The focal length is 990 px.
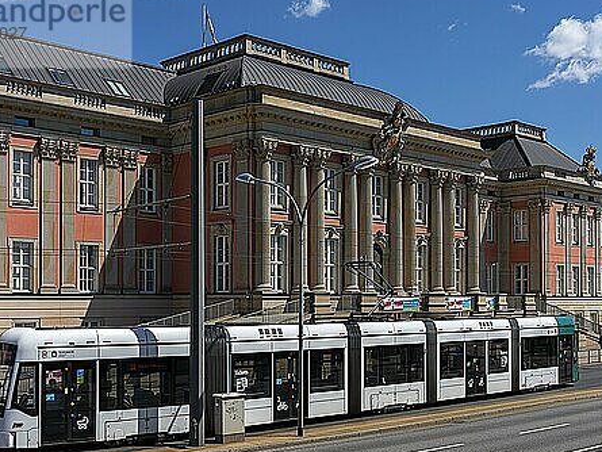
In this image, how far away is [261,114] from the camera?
5447 cm

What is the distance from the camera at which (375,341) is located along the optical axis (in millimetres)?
34075

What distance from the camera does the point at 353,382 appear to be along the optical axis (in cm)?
3350

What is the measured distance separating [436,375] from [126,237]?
87.7 feet

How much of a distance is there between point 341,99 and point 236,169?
1065 centimetres

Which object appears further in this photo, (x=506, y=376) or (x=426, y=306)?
(x=426, y=306)

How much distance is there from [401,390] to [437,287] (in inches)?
1256

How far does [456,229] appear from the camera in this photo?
70973 millimetres

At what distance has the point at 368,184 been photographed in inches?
2421

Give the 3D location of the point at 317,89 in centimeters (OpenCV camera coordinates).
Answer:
(102, -854, 6194)

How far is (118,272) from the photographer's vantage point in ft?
189

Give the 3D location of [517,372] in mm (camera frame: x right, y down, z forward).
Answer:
(9123, 6188, 41226)

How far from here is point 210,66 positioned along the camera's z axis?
207ft

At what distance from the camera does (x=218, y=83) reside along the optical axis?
59.5m

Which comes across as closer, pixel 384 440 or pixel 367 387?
pixel 384 440

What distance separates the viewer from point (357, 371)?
33.6 meters

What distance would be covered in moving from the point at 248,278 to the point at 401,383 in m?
20.9

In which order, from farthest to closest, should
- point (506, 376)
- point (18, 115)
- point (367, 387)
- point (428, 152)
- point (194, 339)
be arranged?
point (428, 152) → point (18, 115) → point (506, 376) → point (367, 387) → point (194, 339)

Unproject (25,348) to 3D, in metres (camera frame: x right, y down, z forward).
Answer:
(-7.10, 3.15, 25.60)

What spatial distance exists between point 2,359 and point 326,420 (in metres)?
11.9

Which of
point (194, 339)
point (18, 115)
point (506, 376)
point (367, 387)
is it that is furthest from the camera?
point (18, 115)

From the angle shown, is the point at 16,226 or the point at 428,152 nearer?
the point at 16,226

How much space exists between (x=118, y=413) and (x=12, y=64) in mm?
35106
